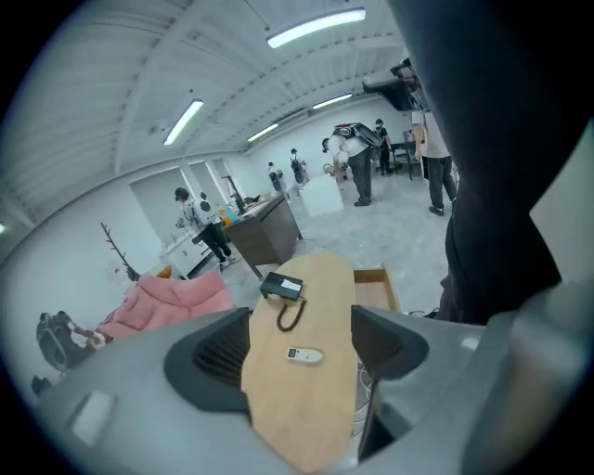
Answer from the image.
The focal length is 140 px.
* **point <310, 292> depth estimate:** 0.64 metres
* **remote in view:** Yes
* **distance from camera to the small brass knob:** Not in frame
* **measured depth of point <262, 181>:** 5.56 metres
